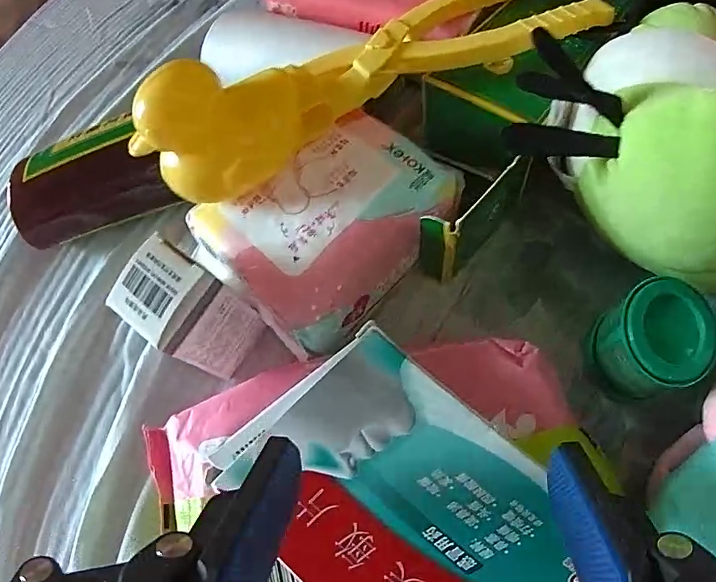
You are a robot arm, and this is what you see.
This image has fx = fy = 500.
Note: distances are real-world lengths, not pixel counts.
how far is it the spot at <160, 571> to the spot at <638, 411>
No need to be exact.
Approx. 18cm.
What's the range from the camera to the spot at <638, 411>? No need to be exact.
Approx. 17cm.
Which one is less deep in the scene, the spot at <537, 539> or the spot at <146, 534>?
The spot at <537, 539>.
